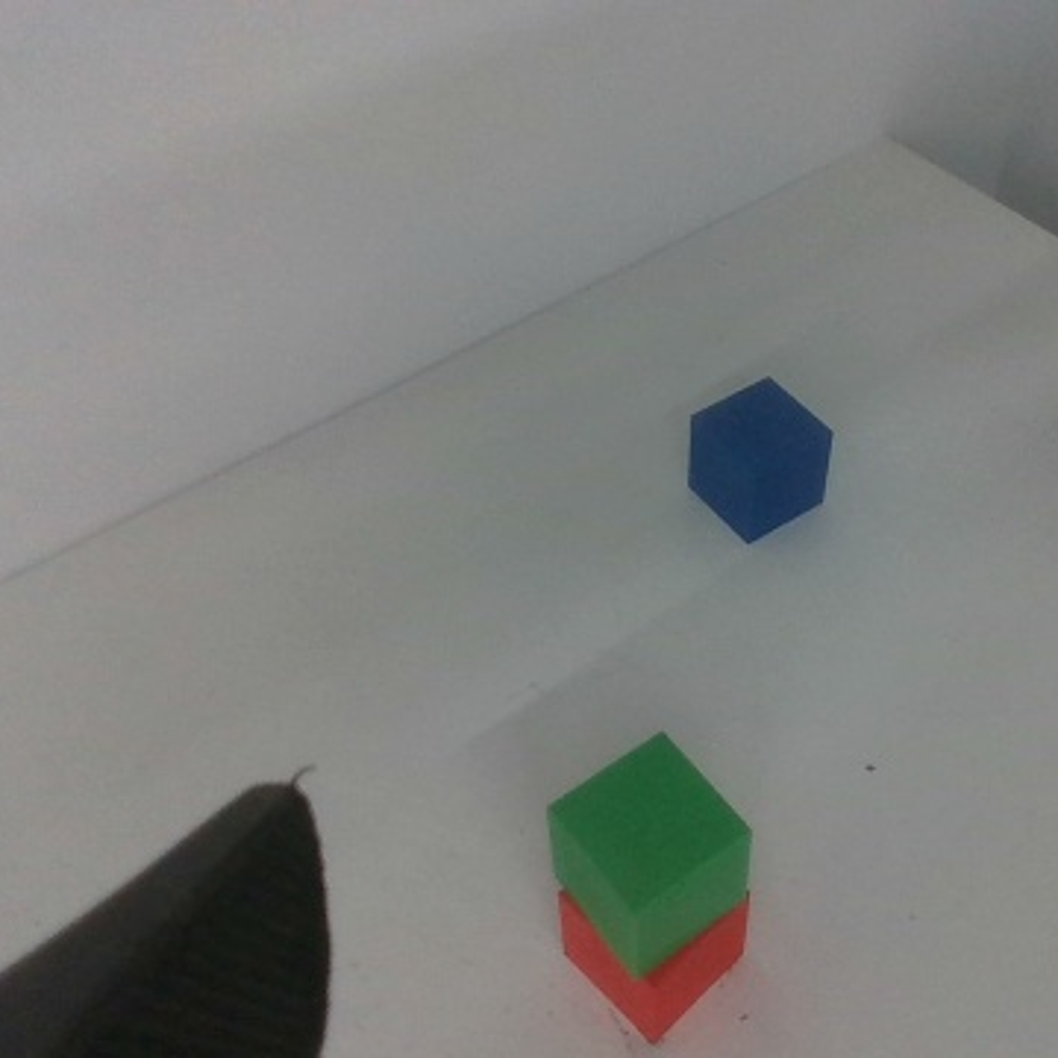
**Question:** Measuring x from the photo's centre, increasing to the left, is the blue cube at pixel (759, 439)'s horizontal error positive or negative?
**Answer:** negative

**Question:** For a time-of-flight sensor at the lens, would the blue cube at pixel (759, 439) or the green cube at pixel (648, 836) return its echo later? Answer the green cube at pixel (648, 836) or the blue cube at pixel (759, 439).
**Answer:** the blue cube

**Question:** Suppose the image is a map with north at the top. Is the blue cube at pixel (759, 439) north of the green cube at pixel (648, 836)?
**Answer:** yes

